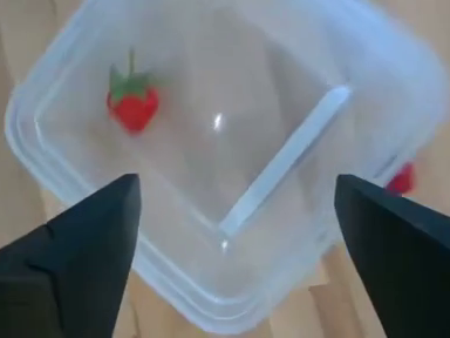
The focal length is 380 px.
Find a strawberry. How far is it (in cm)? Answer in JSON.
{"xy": [133, 101], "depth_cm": 25.3}
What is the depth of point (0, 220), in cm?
27.5
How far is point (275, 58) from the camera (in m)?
0.249
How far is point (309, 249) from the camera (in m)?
0.245
